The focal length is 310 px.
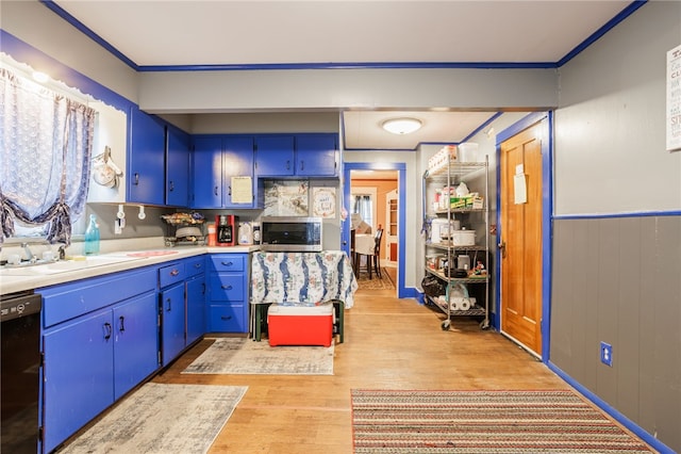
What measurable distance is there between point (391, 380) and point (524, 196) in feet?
6.40

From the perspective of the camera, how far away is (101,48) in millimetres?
2166

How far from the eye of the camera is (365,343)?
9.64ft

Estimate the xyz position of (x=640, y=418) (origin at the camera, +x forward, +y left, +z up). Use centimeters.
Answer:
(164, -159, -101)

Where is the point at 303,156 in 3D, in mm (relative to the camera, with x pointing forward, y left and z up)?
(3289, 390, 751)

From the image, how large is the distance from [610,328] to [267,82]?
2.85 meters

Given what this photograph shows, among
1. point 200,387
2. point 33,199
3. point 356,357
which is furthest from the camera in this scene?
point 356,357

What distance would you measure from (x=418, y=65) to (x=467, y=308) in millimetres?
2528

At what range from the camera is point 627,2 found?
5.56ft

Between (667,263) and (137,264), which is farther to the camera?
(137,264)

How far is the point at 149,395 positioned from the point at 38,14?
234 centimetres

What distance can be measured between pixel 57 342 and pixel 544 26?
3151mm

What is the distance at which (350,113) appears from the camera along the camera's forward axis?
3.25 m

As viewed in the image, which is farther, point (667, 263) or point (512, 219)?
point (512, 219)

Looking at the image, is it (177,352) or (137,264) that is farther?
(177,352)

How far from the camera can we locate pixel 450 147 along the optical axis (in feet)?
11.3

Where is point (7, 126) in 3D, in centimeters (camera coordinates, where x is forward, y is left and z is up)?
(164, 176, 53)

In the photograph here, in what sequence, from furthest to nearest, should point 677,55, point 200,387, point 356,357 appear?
point 356,357, point 200,387, point 677,55

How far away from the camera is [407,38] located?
2076 millimetres

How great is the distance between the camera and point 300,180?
3529 millimetres

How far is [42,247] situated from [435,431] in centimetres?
258

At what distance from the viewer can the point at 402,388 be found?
2.13 metres

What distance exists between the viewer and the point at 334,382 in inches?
87.0
